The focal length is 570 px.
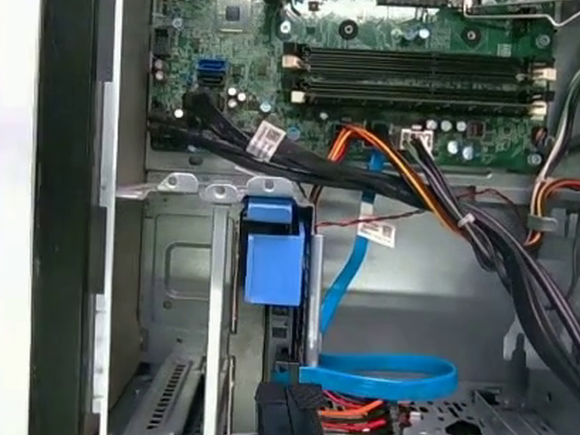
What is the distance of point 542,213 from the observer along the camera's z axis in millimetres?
339

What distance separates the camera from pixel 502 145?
0.355 m

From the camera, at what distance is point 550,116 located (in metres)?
0.360

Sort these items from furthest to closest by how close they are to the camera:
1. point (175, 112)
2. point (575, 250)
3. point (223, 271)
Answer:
1. point (175, 112)
2. point (575, 250)
3. point (223, 271)

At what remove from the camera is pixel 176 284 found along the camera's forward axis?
368 millimetres

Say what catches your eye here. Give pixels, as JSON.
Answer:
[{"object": "blue flat cable", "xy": [367, 380]}]

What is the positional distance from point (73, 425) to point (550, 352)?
0.199 meters

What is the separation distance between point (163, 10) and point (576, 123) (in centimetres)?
26.7

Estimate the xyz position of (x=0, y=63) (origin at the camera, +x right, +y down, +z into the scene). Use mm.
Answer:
(-192, -103, 356)

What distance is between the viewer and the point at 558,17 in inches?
13.31

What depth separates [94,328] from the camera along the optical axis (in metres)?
0.202

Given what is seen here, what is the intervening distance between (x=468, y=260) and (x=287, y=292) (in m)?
0.202

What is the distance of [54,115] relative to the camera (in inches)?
7.41

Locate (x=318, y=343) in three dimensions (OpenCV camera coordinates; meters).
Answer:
(0.011, 0.050, 0.230)

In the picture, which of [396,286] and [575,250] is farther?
[396,286]

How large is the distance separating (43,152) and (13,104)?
0.203 metres

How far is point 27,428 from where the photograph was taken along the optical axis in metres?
0.198

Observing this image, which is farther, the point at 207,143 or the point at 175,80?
the point at 175,80
